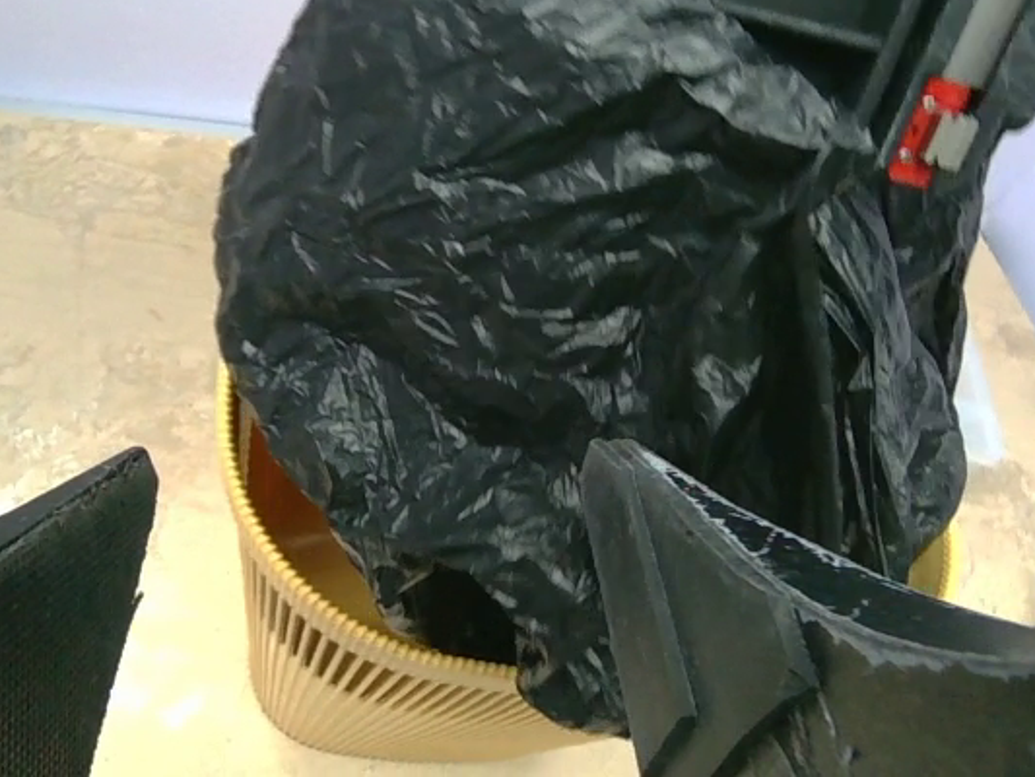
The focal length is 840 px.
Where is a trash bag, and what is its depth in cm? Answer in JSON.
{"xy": [562, 241], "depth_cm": 16.1}
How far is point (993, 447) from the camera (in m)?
0.664
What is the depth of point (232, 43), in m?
0.684
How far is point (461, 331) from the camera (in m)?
0.171
